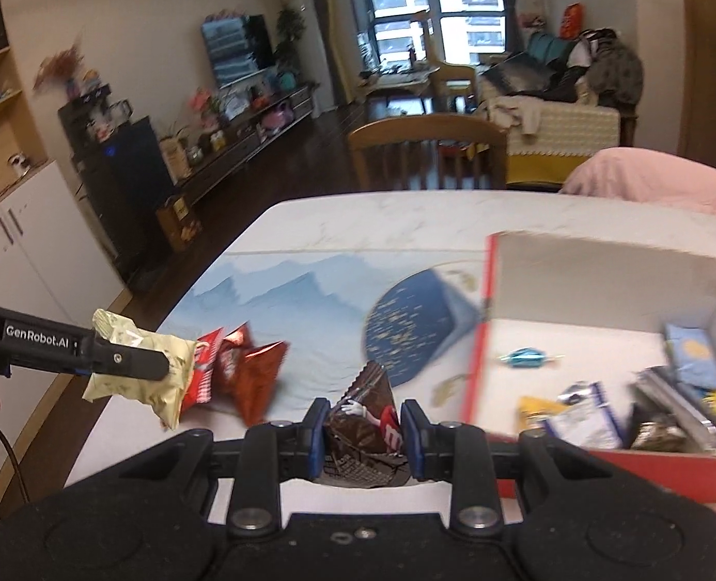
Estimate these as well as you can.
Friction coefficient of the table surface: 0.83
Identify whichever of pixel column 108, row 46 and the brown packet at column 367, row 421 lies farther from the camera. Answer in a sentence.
From the camera's viewpoint, the farther of pixel column 108, row 46 and the brown packet at column 367, row 421 is pixel column 108, row 46.
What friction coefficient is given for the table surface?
0.83
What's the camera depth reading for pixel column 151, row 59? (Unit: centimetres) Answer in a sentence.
Pixel column 151, row 59 is at a depth of 226 centimetres.
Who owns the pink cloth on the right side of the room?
The photo can't show who owns the pink cloth.
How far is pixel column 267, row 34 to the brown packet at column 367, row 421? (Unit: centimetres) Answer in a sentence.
The straight-line distance between pixel column 267, row 34 and the brown packet at column 367, row 421 is 463 centimetres.
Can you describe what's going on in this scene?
Grippers are holding small wrapped packets above a pale table, where more wrapped items lie on the surface and in an open box. Behind the table is a living area with wooden chairs, a television on the wall and a seat piled with clothes.
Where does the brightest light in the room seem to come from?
It seems to come from the window at the back of the room.
